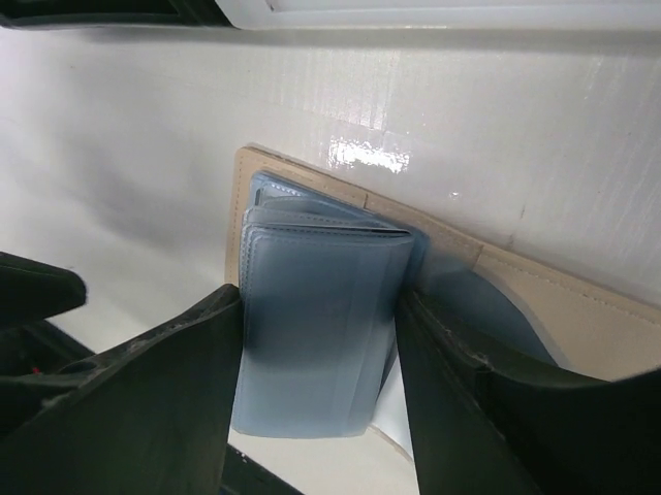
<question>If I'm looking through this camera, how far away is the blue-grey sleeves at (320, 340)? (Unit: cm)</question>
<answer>13.8 cm from the camera.</answer>
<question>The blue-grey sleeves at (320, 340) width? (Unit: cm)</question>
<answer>Around 5.3 cm, I'd say.</answer>
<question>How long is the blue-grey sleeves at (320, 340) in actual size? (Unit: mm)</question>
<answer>Approximately 96 mm.</answer>
